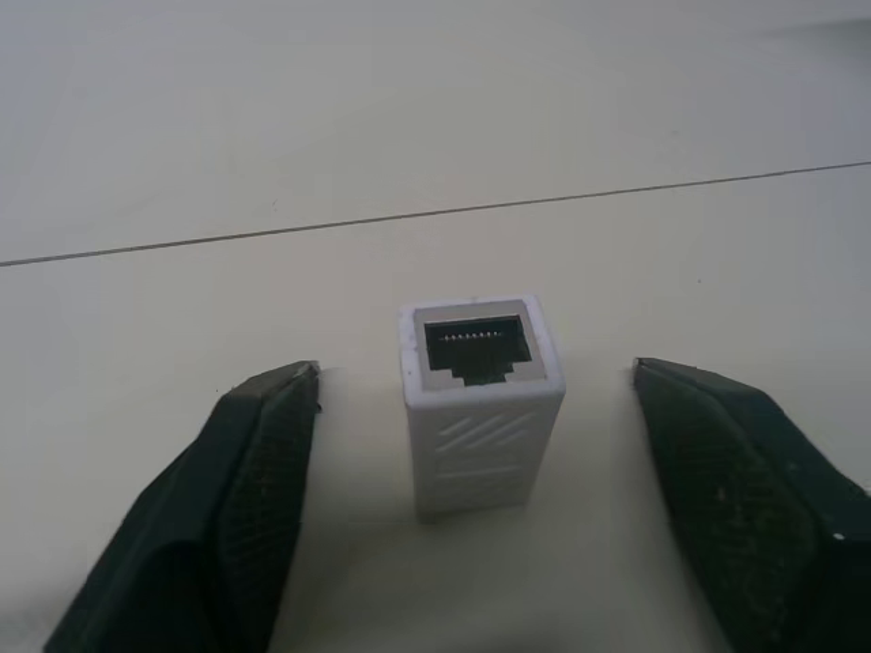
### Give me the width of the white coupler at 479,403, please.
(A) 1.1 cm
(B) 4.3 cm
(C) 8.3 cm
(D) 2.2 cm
D

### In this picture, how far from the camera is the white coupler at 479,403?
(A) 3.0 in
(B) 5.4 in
A

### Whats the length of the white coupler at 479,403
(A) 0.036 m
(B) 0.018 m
A

